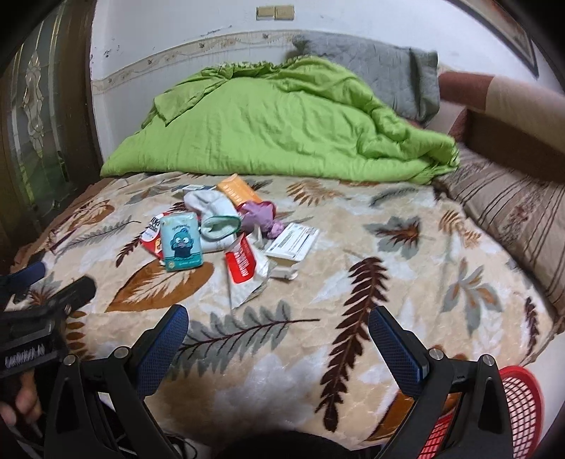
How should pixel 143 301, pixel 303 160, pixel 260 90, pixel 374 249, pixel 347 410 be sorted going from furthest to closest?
pixel 260 90, pixel 303 160, pixel 374 249, pixel 143 301, pixel 347 410

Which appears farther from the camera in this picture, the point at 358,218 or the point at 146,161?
the point at 146,161

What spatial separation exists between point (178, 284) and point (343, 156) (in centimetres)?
55.0

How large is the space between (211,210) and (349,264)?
0.214 metres

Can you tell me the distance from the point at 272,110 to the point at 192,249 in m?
0.561

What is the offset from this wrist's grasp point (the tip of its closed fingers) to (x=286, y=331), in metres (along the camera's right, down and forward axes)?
(0.007, 0.053, 0.083)

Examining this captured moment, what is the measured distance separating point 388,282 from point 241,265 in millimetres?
193

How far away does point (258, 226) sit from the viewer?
313mm

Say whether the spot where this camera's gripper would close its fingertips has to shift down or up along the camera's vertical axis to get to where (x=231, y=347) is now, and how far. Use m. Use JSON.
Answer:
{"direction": "down", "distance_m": 0.066}

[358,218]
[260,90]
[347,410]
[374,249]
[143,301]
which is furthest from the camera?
[260,90]

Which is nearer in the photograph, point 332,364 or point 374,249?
point 332,364

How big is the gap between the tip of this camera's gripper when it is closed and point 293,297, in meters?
0.124

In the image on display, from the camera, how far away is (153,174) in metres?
0.598

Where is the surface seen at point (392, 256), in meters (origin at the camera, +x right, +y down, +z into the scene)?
(0.175, 0.019, 0.302)

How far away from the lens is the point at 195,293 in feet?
0.813

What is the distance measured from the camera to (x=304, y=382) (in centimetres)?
17.1

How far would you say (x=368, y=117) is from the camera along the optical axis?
0.607 meters

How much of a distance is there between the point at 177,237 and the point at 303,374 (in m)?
0.226

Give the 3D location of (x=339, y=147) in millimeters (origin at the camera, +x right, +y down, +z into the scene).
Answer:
(188, -302, 612)

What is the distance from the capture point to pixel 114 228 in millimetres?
370

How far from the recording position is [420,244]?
12.95 inches

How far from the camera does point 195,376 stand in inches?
6.68

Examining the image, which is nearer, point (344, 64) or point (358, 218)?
point (358, 218)

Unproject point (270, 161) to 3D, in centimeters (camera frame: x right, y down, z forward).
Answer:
(-2.3, -22.5, 56.4)

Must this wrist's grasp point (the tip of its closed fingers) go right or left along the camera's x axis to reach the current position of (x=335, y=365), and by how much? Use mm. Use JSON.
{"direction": "right", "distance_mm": 54}

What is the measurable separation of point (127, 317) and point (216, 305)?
0.120 metres

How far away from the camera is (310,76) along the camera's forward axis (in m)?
0.616
